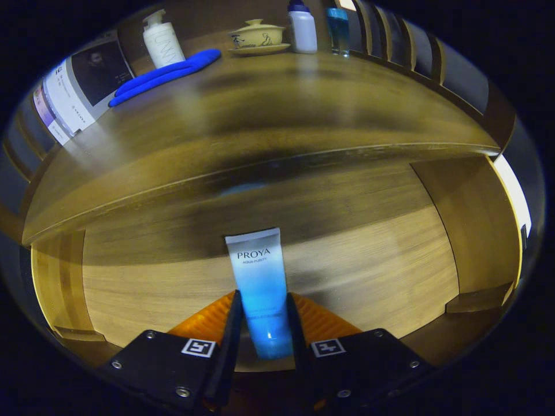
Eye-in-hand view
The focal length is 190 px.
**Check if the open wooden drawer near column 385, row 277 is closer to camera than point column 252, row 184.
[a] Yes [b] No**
a

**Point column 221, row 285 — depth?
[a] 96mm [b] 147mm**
b

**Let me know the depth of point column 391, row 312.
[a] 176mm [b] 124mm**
b

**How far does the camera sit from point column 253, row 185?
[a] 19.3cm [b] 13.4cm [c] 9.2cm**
a

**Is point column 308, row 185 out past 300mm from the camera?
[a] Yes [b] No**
b

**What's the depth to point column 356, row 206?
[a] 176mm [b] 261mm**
a

